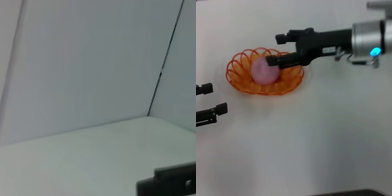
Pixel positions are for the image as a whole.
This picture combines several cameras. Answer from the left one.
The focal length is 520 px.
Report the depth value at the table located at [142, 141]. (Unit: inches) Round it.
30 in

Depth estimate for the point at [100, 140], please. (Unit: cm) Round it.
71 cm

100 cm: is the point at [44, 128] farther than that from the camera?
No

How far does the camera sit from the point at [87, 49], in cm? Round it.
67 cm

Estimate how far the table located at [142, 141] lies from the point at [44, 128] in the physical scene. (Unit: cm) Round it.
16 cm

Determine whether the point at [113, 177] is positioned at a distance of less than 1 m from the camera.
Yes

